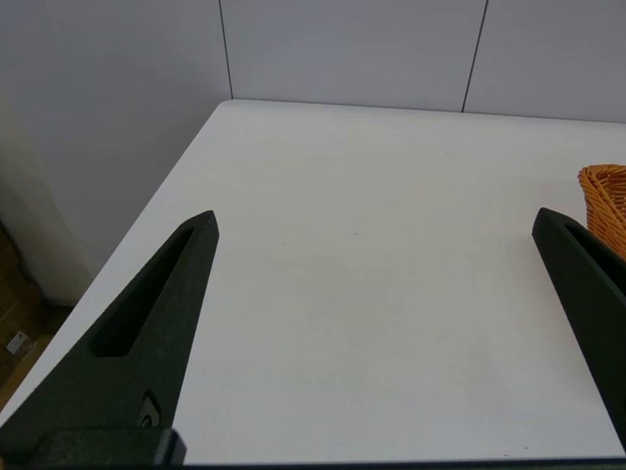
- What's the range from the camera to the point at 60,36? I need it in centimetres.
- That's 64.4 centimetres.
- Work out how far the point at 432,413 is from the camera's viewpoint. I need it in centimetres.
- Its depth is about 29.7 centimetres.
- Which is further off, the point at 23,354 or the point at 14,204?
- The point at 23,354 is deeper.
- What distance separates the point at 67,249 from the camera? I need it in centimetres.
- I'd say 95.2 centimetres.
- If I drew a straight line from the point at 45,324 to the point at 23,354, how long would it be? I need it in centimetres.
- Somewhere around 8.5 centimetres.
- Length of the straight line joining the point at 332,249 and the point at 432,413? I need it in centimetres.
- Best guess: 18.5 centimetres.
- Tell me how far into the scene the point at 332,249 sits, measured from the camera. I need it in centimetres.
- Looks like 42.5 centimetres.
